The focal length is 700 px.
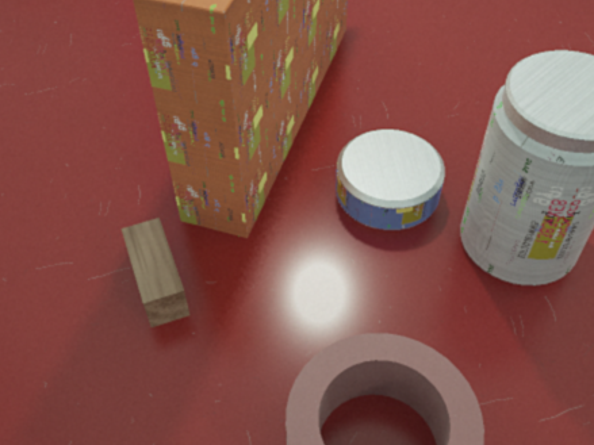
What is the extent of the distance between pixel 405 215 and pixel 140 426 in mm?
245

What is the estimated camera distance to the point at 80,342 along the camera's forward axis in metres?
0.494

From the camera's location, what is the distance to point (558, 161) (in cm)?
41.8

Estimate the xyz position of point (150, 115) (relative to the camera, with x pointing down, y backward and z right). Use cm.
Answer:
(-9.9, -64.2, -13.5)

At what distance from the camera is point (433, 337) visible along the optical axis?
494 millimetres

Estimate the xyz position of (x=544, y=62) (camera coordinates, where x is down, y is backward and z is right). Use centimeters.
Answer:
(-10.1, -44.5, 15.7)

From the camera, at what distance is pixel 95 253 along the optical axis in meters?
0.543

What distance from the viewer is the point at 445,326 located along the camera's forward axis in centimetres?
50.0

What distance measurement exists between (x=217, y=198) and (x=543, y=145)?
9.17 inches

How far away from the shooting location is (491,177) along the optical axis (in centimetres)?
46.5

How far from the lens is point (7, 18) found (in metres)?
0.742

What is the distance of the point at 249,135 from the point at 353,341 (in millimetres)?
161

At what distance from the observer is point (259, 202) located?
1.831 ft

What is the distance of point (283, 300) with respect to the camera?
0.514 metres

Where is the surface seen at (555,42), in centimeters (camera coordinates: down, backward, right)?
(-18.0, -70.4, 25.9)
